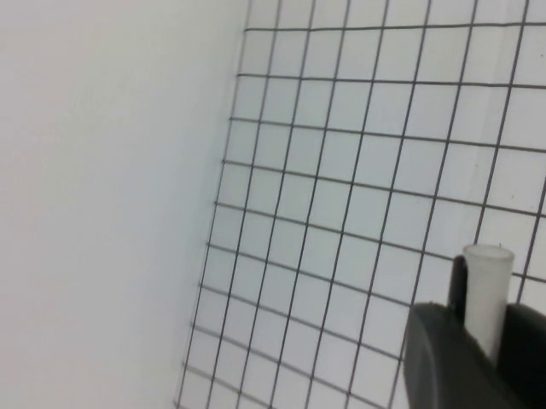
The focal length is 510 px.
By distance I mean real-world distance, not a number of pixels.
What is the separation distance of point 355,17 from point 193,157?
0.690 feet

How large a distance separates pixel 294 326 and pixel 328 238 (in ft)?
0.31

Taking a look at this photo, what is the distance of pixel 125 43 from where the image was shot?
0.42m

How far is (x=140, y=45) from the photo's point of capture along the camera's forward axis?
0.43 metres

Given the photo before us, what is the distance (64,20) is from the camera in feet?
1.22

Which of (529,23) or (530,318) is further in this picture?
(529,23)

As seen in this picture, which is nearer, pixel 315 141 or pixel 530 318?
pixel 530 318

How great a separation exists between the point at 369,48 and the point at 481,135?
14.1 centimetres

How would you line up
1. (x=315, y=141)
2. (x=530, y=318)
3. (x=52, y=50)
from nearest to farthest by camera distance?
(x=530, y=318)
(x=52, y=50)
(x=315, y=141)

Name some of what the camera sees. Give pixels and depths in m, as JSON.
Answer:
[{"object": "cap", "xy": [488, 294], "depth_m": 0.110}]

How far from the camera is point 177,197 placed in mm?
506

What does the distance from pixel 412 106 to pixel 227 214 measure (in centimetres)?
22.7

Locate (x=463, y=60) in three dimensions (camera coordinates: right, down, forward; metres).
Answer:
(0.163, -0.127, 0.436)

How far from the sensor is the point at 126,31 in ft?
1.38

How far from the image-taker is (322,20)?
0.53 m

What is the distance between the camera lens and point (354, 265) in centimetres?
47.1

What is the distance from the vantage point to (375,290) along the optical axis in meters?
0.46

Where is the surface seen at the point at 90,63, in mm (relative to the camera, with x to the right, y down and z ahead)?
(-136, -114, 396)
